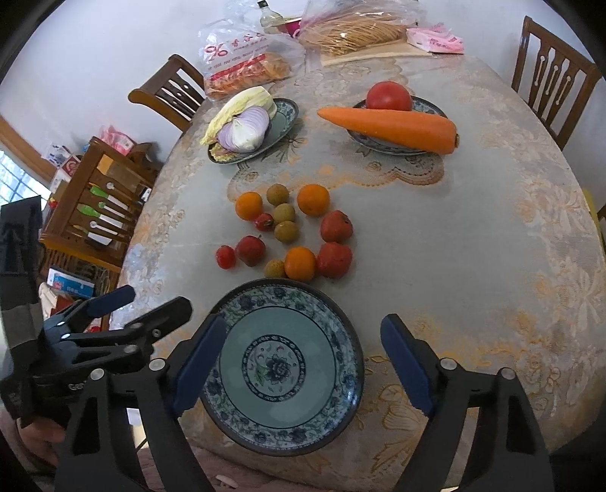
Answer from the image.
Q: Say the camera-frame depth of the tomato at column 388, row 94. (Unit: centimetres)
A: 23.6 centimetres
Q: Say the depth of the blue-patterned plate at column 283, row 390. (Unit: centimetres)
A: 19.2 centimetres
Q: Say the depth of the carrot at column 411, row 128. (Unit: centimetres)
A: 20.3 centimetres
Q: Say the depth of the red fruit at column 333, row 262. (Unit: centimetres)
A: 20.5 centimetres
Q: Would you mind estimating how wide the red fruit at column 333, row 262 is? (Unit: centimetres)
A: 3.1 centimetres
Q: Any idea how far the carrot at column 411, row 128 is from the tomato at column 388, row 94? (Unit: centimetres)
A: 8.1 centimetres
